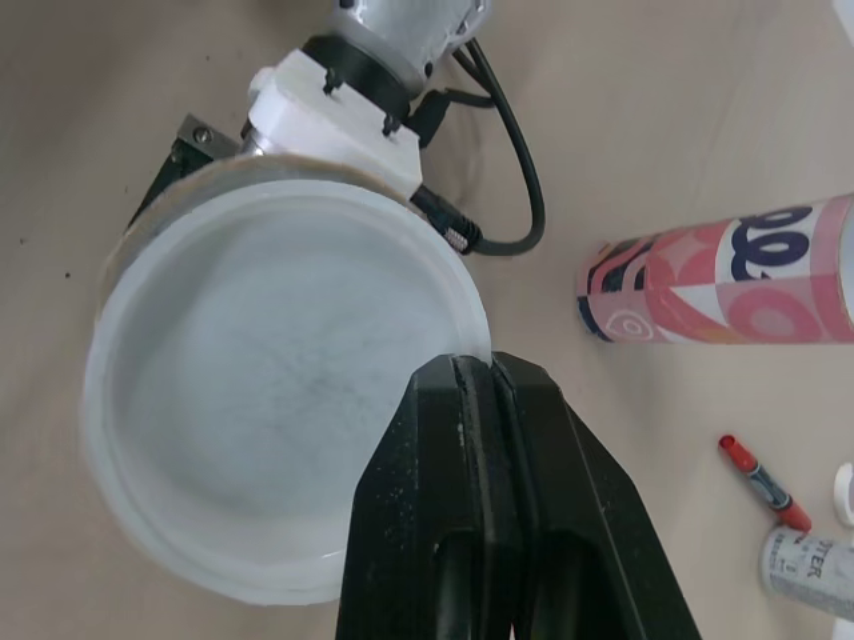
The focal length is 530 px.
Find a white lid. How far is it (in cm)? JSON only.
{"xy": [264, 334], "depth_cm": 10.2}
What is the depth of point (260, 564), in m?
0.097
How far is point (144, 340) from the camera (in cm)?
8.8
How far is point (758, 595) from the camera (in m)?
0.437
